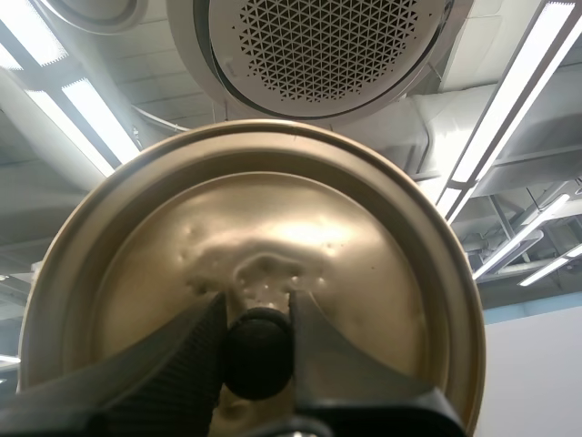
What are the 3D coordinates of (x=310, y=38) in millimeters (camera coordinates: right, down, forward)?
(43, -587, 1155)

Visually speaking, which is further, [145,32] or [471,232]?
[471,232]

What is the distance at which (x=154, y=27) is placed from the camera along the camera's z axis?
185.3 centimetres

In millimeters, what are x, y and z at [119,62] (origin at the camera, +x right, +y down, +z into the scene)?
(-1013, -883, 1994)

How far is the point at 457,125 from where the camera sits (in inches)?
83.60

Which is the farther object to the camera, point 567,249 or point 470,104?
point 567,249

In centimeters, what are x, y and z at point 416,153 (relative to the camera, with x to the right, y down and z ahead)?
(74.2, -39.8, 219.4)

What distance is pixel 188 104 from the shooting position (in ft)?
7.61

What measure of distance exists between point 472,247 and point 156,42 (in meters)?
4.12

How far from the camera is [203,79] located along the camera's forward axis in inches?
50.60

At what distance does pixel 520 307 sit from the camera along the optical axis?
4.98m

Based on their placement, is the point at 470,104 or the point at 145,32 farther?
the point at 470,104

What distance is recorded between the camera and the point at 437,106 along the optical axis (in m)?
2.15

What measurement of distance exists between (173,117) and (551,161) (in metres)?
2.63

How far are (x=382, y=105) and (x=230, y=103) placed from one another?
0.63 metres

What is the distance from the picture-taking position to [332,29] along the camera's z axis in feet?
3.75

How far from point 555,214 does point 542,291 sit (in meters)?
1.97

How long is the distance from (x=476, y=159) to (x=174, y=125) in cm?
193.6

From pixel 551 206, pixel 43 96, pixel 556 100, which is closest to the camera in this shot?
pixel 43 96

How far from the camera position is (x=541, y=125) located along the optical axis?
6.734 ft

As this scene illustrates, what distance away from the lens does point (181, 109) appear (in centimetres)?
234.8

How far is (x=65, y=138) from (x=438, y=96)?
2144 mm

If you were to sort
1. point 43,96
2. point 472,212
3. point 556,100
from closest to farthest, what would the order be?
1. point 43,96
2. point 556,100
3. point 472,212
